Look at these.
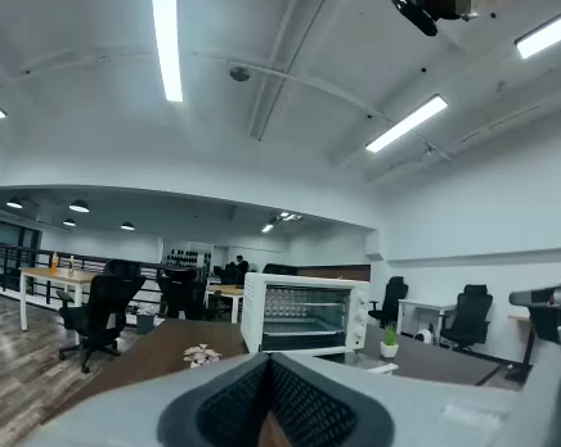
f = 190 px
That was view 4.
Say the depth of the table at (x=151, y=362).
1.2 ft
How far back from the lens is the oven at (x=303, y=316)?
2.5 ft
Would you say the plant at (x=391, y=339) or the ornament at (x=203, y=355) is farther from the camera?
the plant
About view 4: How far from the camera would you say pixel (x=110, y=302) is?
3.5 ft
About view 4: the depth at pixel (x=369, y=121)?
9.0 ft
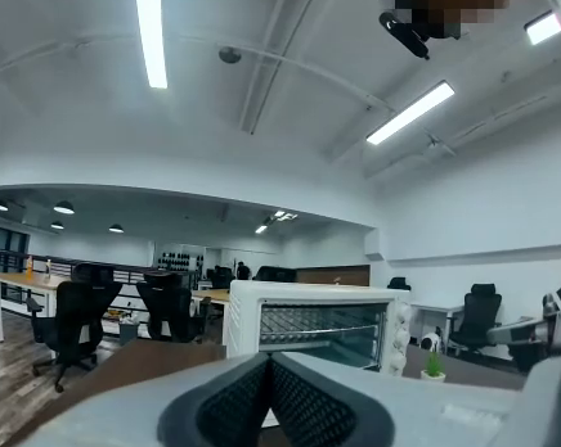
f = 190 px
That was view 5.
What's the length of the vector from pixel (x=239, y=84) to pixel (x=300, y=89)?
2.6 ft
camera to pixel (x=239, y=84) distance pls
7.6 ft
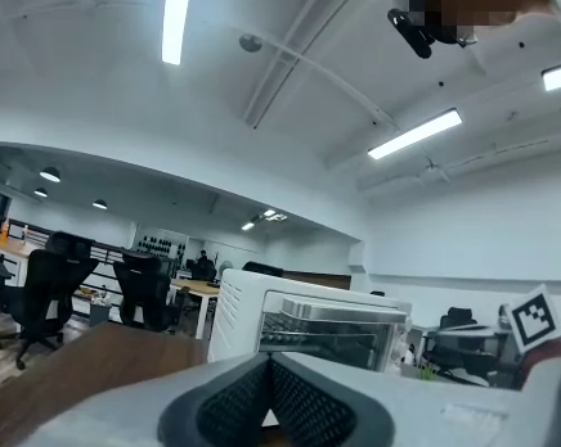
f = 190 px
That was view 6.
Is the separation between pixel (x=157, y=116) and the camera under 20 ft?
yes
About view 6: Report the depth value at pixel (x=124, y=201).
10.8 ft
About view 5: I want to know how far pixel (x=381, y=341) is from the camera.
1.3 ft
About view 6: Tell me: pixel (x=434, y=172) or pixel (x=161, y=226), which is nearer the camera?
pixel (x=434, y=172)
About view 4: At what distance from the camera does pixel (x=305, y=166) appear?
11.5 ft
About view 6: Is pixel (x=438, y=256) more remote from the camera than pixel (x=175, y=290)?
yes
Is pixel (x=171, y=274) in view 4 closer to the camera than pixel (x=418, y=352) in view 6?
yes
